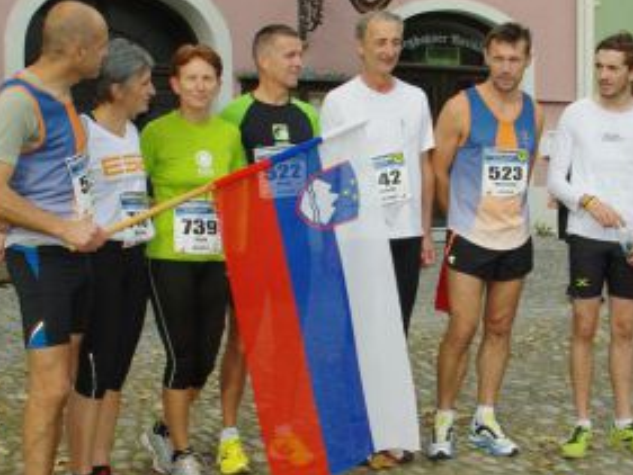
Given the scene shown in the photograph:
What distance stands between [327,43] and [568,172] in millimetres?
8835

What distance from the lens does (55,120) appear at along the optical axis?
12.2 ft

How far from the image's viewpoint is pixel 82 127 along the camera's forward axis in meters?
3.84

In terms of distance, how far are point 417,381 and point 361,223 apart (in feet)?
7.10

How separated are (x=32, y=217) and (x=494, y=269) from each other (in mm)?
2164

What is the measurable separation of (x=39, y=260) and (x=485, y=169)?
2056 millimetres

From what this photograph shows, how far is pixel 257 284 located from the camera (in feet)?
14.6

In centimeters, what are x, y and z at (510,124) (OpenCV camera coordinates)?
(86, -50, 493)

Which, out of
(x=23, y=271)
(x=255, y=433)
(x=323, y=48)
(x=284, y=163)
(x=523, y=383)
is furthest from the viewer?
(x=323, y=48)

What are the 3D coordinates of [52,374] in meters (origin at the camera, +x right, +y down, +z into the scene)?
(-0.87, 0.45, 3.74)

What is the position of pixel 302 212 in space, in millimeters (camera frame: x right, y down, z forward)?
(-54, -101, 4557)

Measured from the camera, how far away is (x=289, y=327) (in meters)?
4.52

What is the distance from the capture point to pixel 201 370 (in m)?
4.46

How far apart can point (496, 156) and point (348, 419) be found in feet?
4.33

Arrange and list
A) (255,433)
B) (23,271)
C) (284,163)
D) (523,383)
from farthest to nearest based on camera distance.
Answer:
(523,383)
(255,433)
(284,163)
(23,271)

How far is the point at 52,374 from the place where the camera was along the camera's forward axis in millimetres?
3737

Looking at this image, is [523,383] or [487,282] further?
[523,383]

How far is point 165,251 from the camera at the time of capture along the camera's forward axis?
4.32 meters

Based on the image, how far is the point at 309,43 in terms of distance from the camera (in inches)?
529

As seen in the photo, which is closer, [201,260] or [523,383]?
[201,260]

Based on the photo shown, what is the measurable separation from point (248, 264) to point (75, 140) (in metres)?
0.94

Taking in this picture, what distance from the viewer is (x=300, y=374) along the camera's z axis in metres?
4.51
